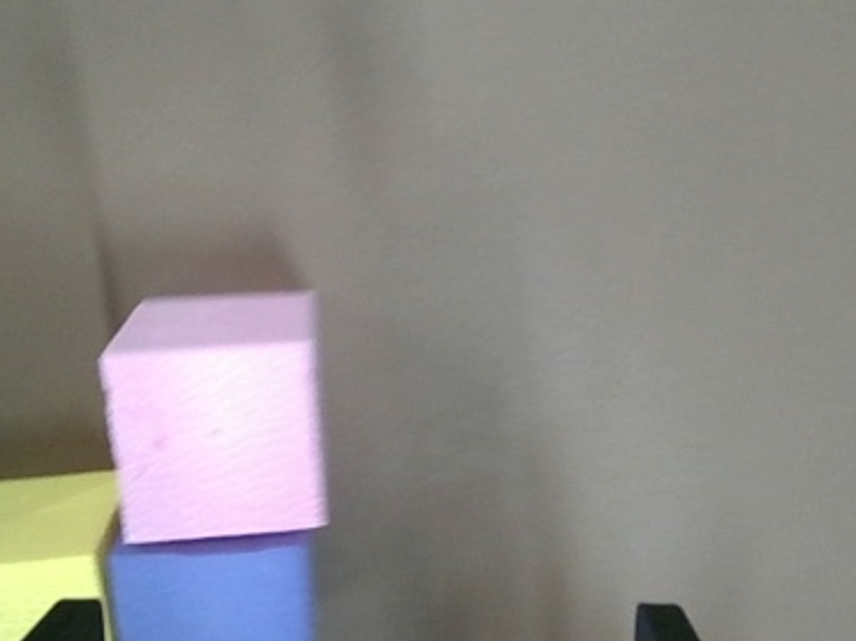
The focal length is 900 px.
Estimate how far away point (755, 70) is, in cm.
31.2
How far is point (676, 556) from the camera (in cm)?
36.0
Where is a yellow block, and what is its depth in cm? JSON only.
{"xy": [19, 547], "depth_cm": 27.4}
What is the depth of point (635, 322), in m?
0.332
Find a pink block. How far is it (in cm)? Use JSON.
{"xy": [211, 376], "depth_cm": 25.2}
